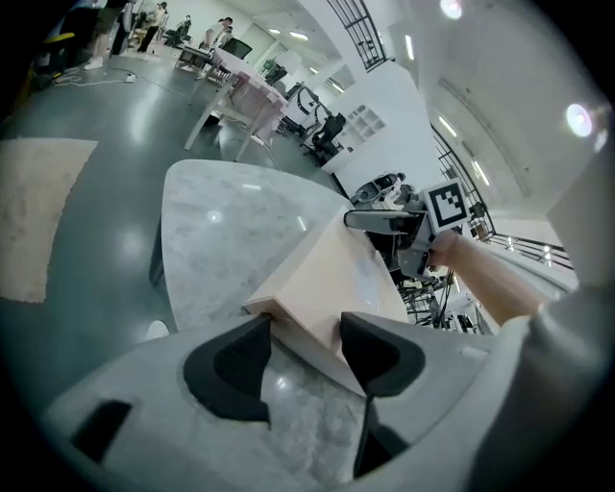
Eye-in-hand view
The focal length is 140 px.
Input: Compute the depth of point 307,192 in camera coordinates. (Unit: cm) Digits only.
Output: 30.1
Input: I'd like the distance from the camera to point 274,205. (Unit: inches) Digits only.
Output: 8.2
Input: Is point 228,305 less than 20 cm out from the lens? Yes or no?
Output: Yes.
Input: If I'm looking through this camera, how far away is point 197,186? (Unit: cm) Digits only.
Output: 12.8
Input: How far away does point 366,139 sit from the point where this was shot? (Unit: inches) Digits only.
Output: 115.2
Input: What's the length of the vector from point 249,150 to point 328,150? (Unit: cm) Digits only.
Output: 204.9
